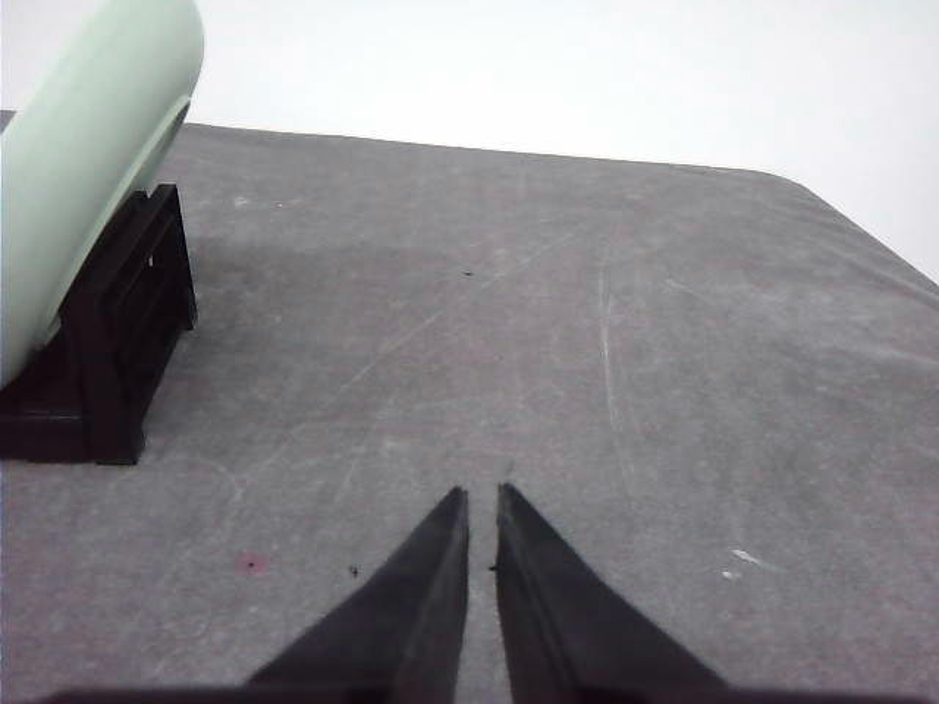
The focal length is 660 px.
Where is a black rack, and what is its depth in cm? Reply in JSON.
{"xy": [77, 404], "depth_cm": 26.6}
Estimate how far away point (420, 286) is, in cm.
43.4
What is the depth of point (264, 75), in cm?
64.6
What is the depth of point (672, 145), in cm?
71.2
